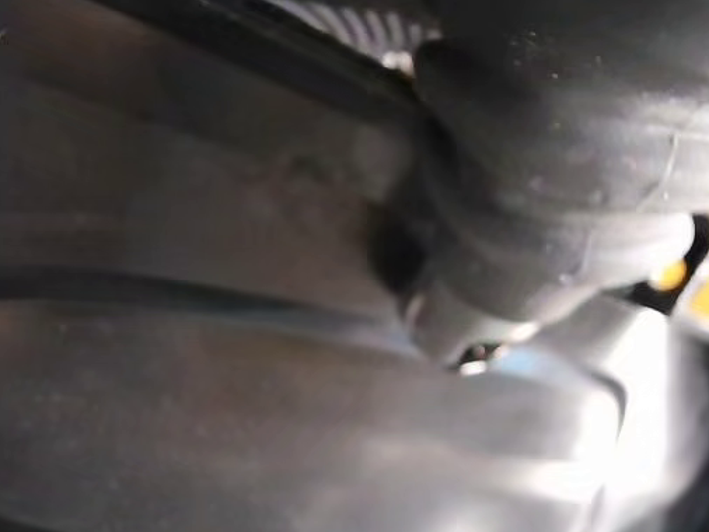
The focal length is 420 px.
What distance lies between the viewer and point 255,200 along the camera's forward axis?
0.102 metres

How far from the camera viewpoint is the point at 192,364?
111 mm

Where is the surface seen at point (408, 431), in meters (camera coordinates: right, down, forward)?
(0.017, 0.051, 0.127)

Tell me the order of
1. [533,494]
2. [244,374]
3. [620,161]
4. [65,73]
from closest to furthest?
[620,161], [65,73], [244,374], [533,494]

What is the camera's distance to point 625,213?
66mm

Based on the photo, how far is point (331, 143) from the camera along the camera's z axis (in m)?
0.095

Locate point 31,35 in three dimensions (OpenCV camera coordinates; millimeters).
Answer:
(-63, -45, 87)

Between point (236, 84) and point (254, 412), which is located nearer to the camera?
point (236, 84)

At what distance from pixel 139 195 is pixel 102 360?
0.042 m

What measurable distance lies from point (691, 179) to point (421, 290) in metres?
0.055

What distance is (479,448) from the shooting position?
0.134 metres

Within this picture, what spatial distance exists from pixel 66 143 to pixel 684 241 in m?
0.125

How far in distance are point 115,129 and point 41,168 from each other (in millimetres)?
18

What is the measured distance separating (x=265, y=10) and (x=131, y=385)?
0.304 feet

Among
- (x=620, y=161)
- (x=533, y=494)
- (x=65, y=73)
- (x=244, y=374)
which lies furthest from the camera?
(x=533, y=494)

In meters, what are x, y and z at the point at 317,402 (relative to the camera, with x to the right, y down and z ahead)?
(-0.010, 0.038, 0.119)

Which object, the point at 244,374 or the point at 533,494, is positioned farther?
the point at 533,494

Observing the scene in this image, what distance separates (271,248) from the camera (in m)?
0.106

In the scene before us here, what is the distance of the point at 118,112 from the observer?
0.095m

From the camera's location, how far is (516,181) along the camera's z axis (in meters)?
0.066

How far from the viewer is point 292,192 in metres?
0.101

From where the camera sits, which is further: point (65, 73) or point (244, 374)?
point (244, 374)
